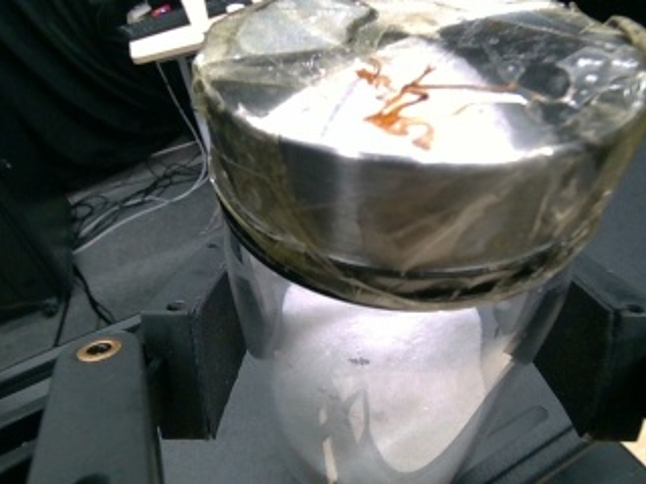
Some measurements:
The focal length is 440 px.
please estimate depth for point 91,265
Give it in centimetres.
165.1
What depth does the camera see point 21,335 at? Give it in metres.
1.431
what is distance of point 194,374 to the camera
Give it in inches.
2.9
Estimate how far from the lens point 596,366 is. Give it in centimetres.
7.4
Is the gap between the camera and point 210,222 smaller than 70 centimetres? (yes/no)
no
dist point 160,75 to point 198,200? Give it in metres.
0.522
